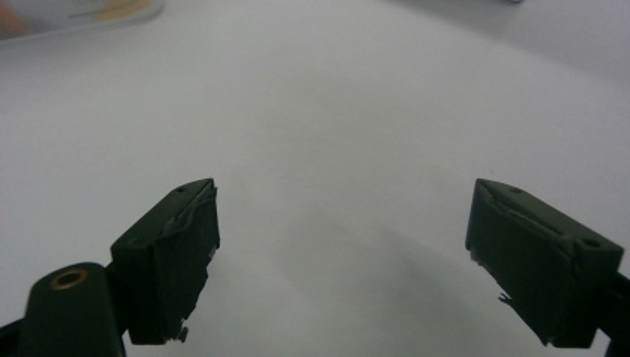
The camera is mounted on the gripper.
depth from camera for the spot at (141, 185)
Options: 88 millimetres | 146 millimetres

146 millimetres

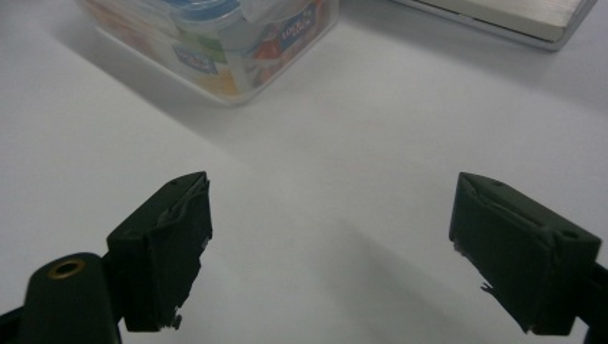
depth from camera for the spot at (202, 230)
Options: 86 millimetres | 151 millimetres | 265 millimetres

86 millimetres

